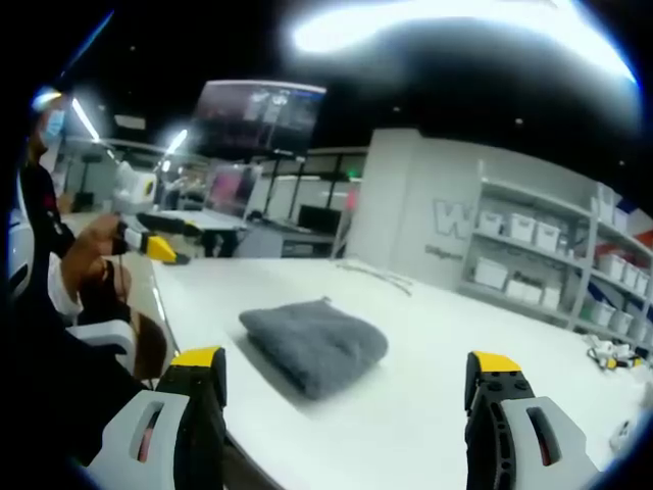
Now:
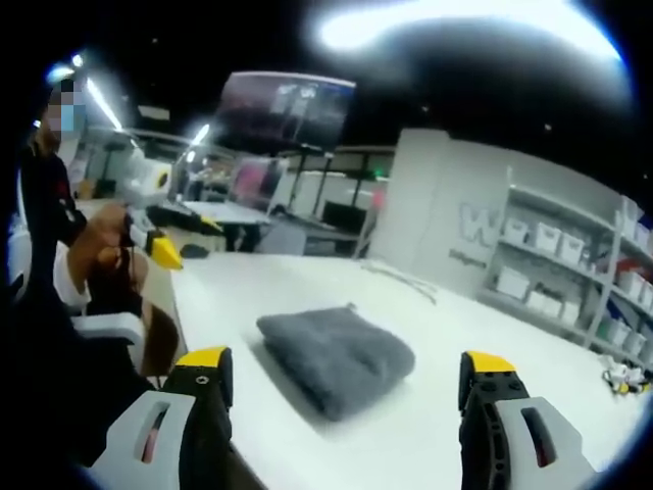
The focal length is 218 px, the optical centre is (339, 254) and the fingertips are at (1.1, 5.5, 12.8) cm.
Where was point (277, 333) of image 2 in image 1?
[258, 326]
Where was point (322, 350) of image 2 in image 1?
[300, 337]
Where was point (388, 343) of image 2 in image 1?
[361, 330]
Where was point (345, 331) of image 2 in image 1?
[320, 320]
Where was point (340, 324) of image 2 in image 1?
[315, 314]
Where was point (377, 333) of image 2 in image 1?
[350, 321]
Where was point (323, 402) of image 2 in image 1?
[302, 382]
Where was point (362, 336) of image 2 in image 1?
[337, 324]
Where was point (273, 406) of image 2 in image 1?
[258, 390]
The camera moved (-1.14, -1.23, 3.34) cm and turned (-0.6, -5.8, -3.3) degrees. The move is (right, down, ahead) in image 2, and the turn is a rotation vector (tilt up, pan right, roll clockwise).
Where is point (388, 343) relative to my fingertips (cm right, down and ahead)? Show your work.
Same point in image 1: (361, 330)
Lens distortion: too large to triangulate
Depth ≈ 29.8 cm
Right of the camera ≈ 7.2 cm
Down from the camera ≈ 13.2 cm
From the fingertips = (right, down, depth) - fingertips = (7.2, 13.2, 29.8) - (1.1, 5.5, 12.8) = (6.1, 7.7, 17.0) cm
Between the fingers? no
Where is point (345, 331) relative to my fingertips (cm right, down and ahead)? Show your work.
Same point in image 1: (320, 320)
Lens distortion: too large to triangulate
Depth ≈ 31.3 cm
Right of the camera ≈ 0.8 cm
Down from the camera ≈ 11.5 cm
From the fingertips = (right, down, depth) - fingertips = (0.8, 11.5, 31.3) - (1.1, 5.5, 12.8) = (-0.3, 6.0, 18.5) cm
Between the fingers? no
